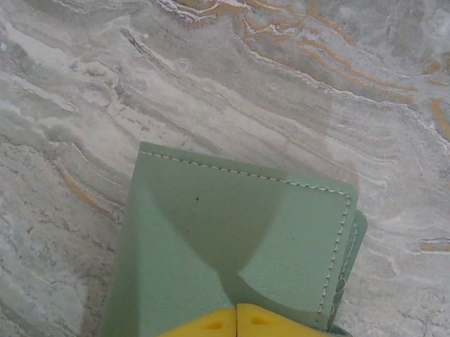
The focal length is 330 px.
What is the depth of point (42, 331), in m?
0.126
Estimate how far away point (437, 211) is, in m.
0.112
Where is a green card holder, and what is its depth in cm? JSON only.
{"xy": [220, 233], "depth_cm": 10.0}
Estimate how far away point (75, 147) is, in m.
0.119
